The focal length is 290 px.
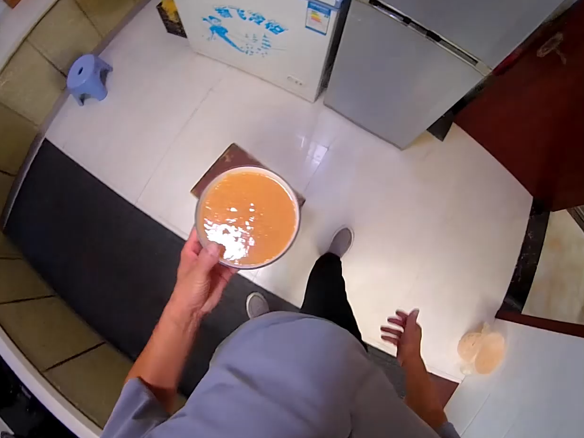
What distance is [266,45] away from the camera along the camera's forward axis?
4.177 feet

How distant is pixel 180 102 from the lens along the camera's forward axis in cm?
164.7

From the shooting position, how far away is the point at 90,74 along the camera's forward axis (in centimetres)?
139.7

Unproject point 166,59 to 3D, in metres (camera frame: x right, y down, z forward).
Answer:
(-0.848, -1.098, 1.633)

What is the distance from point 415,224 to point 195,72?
5.378 ft

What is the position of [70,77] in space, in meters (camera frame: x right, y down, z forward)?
(-1.486, -0.971, 1.362)

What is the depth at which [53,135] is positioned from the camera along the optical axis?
1.542m

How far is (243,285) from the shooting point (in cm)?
149.8

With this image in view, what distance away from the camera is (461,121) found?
158.3 centimetres

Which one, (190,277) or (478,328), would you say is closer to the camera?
(190,277)

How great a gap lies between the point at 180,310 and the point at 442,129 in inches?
69.72

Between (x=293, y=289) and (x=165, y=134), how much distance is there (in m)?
1.207

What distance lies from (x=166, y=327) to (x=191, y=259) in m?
0.109

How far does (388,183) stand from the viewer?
1.568m

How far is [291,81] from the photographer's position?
4.812ft

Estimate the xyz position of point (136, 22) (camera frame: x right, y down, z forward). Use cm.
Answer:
(-114.2, -148.5, 157.1)

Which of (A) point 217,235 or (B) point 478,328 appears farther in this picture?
(B) point 478,328

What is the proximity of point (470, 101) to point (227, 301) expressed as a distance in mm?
1797

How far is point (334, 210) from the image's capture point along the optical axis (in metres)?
1.517

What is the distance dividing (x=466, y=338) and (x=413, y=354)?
1270mm
